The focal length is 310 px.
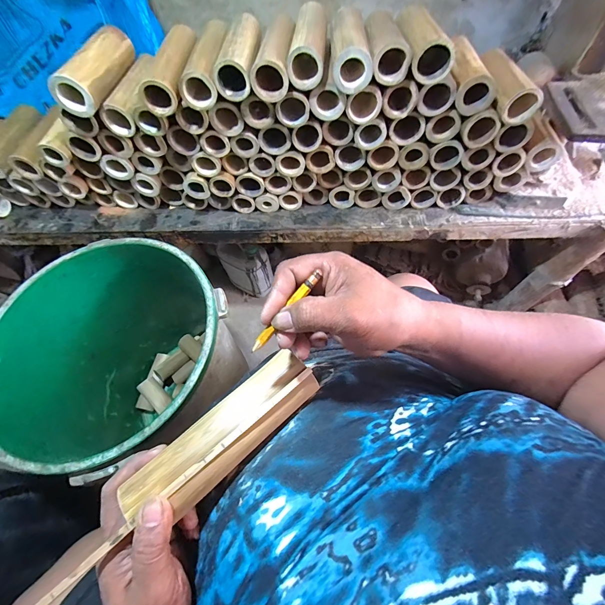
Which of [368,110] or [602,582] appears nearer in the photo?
[602,582]

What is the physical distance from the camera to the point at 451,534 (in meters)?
0.181

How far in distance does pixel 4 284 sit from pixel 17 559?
89.7 cm

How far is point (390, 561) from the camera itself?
7.34 inches

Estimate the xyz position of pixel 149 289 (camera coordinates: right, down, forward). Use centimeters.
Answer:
(-41.7, -3.5, 84.6)

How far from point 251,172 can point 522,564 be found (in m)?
0.641

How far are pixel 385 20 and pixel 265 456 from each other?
63.8 cm

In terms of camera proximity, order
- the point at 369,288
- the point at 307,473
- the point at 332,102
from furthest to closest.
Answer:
the point at 332,102 → the point at 307,473 → the point at 369,288

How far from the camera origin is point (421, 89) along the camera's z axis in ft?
1.542

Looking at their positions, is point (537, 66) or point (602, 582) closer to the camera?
point (602, 582)

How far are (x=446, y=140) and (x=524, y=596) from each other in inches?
23.37

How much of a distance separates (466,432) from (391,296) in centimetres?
11.6

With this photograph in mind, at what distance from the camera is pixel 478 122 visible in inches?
20.26

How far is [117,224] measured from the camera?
0.712m

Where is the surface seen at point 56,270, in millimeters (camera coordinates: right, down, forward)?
(-546, -70, 691)

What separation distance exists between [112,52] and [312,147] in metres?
0.356

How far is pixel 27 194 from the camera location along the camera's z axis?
0.699m

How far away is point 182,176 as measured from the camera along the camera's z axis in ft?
2.115

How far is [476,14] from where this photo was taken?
34.65 inches

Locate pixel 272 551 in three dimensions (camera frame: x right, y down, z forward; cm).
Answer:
(-2.1, 17.9, 22.3)

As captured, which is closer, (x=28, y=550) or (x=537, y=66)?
(x=28, y=550)

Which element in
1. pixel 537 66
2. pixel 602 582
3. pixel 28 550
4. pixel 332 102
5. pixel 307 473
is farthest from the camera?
pixel 537 66

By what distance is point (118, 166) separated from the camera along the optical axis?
2.013 ft
